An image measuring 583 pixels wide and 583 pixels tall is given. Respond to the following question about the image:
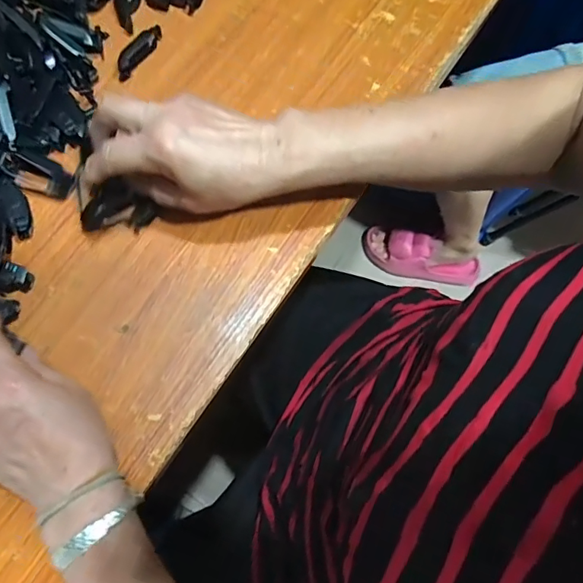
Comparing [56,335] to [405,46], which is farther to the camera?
[405,46]

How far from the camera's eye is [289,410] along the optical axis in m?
0.456

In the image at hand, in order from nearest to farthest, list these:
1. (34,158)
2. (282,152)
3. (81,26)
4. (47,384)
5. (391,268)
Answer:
(47,384)
(282,152)
(34,158)
(81,26)
(391,268)

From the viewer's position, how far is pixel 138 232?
377 mm

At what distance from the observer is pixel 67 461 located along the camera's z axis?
263mm

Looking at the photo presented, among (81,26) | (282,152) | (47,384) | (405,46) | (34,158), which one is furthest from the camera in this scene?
(405,46)

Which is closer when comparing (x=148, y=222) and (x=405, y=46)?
(x=148, y=222)

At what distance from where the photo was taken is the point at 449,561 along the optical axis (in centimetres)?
20.7

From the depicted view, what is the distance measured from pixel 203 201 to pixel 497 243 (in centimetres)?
88.6

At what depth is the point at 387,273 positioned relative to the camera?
102.9 centimetres

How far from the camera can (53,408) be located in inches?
10.62

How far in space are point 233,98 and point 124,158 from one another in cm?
15.1

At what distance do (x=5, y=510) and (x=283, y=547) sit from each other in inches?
8.65

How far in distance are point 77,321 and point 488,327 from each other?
28.2 centimetres

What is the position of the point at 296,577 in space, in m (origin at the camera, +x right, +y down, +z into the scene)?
(0.004, 0.232, 0.369)

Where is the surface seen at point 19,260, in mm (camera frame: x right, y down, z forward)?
(-218, -25, 358)

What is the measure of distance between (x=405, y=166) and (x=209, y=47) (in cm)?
22.2

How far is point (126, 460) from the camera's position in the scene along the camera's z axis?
0.319 meters

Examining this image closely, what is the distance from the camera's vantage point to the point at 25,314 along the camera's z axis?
34.4cm

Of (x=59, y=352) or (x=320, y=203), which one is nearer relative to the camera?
(x=59, y=352)

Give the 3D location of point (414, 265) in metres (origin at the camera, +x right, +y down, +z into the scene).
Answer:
(0.245, -0.049, 1.002)

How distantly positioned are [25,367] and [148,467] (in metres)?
0.111

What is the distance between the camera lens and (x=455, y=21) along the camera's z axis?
0.469 metres
